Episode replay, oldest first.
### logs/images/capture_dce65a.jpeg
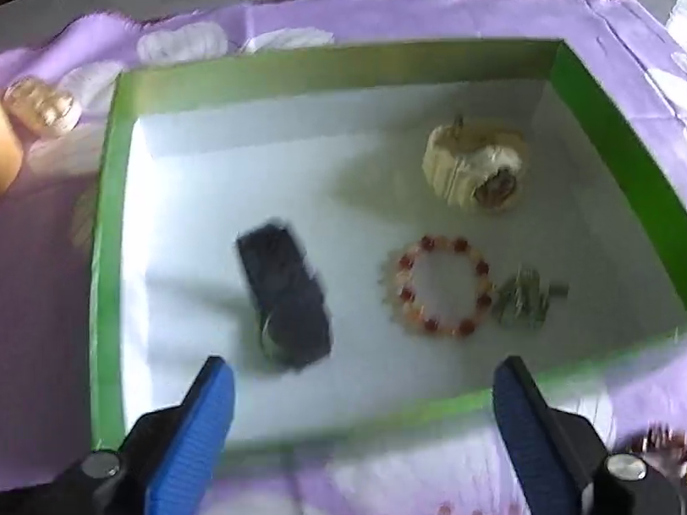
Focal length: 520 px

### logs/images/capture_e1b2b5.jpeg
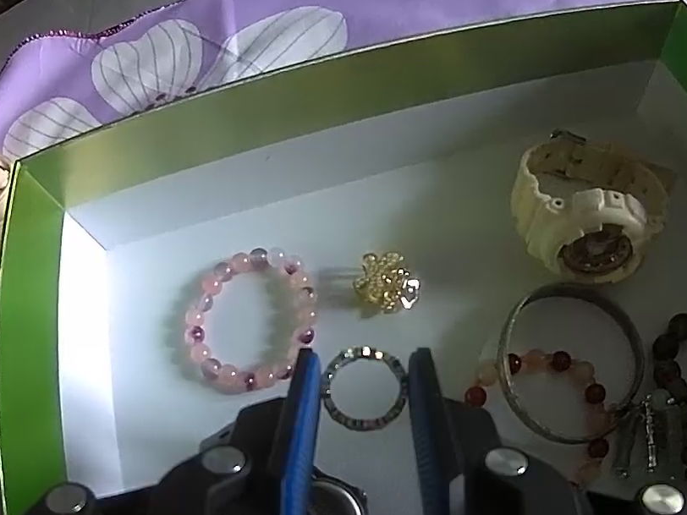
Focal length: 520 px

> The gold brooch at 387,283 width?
My estimate is 1.0 inches.
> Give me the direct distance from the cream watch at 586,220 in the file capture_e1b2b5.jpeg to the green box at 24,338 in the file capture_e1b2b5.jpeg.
Roughly 7.6 inches in a straight line.
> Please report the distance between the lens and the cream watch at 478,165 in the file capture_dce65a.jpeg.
I'd estimate 11.1 inches.
